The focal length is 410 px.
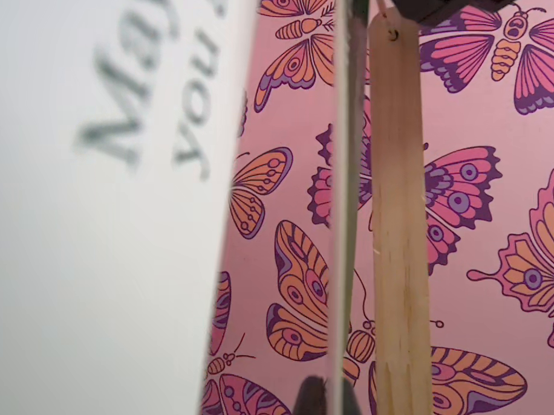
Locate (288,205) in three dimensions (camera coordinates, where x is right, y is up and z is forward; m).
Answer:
(0.018, 0.004, 0.548)

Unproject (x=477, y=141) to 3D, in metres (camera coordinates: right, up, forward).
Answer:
(0.241, 0.075, 0.457)

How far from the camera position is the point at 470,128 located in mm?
461

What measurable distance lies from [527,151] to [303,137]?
10.99 inches

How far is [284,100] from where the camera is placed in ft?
1.862

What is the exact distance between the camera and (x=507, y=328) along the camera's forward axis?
0.427 meters

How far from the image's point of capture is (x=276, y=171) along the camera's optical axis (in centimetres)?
56.1

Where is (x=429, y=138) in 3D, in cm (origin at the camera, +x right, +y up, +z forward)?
(19.0, 8.2, 48.0)

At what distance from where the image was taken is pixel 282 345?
20.92 inches

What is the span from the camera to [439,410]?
0.449 metres

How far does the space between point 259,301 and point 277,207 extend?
116 mm

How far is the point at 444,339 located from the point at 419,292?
29.1cm

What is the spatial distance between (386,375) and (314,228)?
1.064ft

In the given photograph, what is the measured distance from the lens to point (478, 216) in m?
0.449

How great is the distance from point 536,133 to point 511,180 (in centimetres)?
5.9

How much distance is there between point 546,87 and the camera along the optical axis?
0.430 m

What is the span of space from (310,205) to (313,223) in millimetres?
23

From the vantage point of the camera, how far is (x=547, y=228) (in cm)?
41.9
